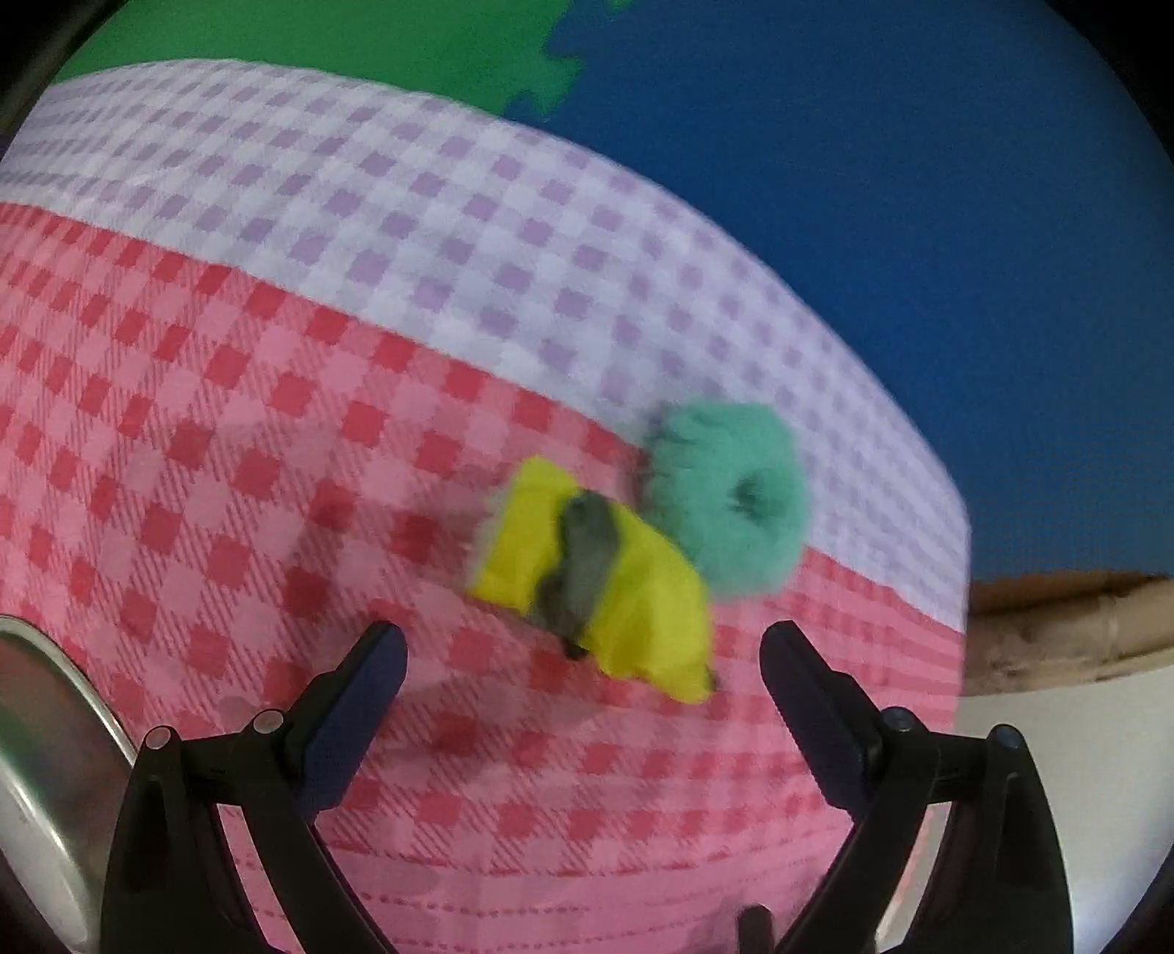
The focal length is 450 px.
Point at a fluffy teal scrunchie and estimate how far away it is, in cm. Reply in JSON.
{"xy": [723, 488], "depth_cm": 15.2}
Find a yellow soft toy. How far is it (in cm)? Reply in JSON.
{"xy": [564, 558], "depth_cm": 10.1}
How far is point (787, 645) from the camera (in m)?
0.095
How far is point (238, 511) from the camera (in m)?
0.103
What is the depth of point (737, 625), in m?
0.182
